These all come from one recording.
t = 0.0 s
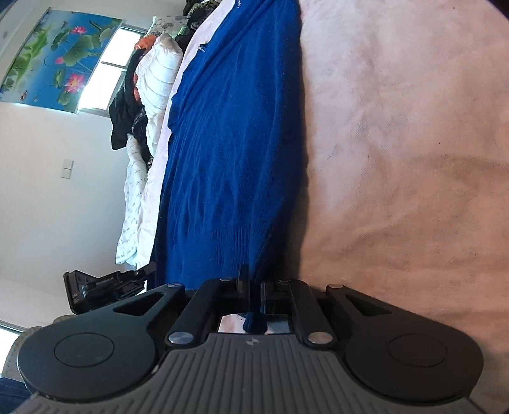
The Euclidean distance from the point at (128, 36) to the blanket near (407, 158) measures 2930 millimeters.
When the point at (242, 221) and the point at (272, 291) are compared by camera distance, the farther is the point at (242, 221).
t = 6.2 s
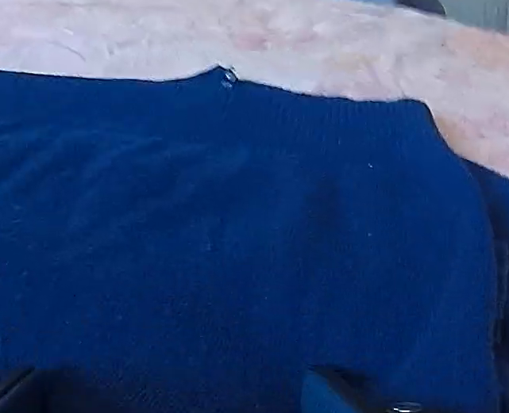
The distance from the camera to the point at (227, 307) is 170 millimeters.
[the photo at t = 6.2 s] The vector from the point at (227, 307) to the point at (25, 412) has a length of 72 millimeters.
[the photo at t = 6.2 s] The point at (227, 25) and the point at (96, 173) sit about 231 millimeters from each other.
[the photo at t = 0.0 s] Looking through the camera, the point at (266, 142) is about 174 millimeters away.
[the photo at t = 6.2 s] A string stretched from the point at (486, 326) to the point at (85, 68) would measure 279 millimeters.
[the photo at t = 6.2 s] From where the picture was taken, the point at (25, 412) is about 111 millimeters away.
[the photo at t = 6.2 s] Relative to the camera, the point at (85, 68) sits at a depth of 345 millimeters.
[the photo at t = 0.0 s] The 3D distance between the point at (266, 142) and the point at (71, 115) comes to 2402 millimeters.
